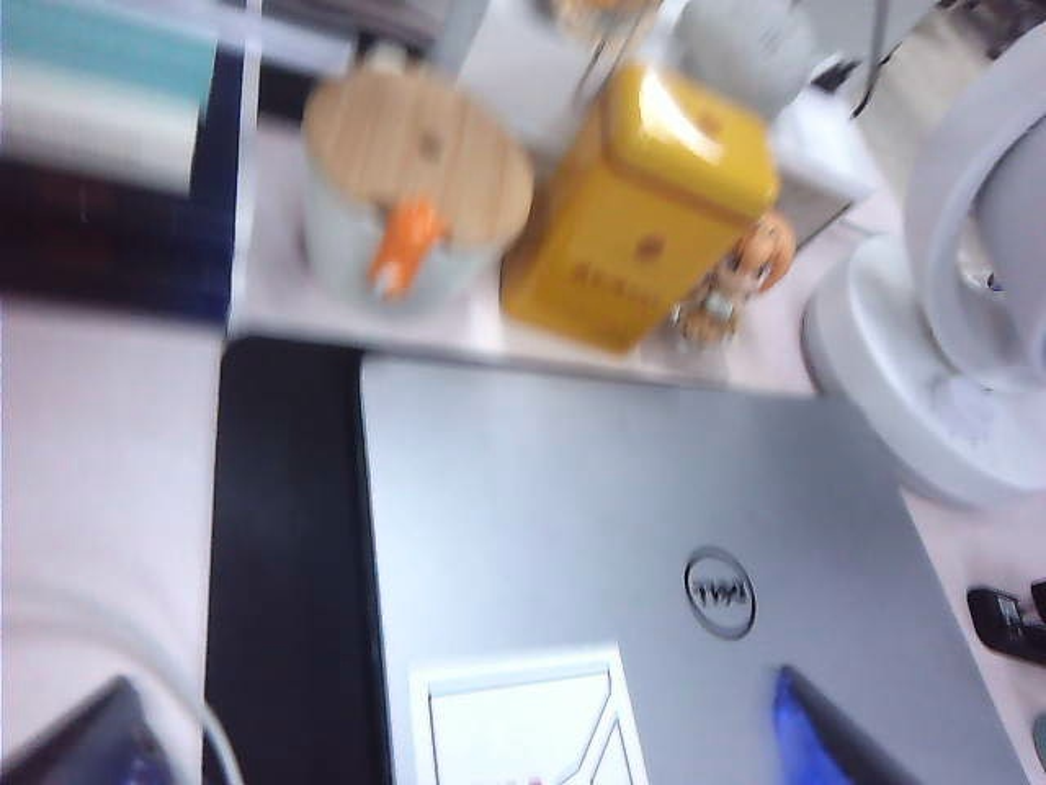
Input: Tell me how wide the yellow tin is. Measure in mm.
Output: 94 mm.
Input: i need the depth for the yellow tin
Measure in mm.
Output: 347 mm.
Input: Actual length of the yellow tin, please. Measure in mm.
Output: 146 mm.
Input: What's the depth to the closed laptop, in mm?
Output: 349 mm.
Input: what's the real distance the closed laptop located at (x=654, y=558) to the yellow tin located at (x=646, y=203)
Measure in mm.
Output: 166 mm.
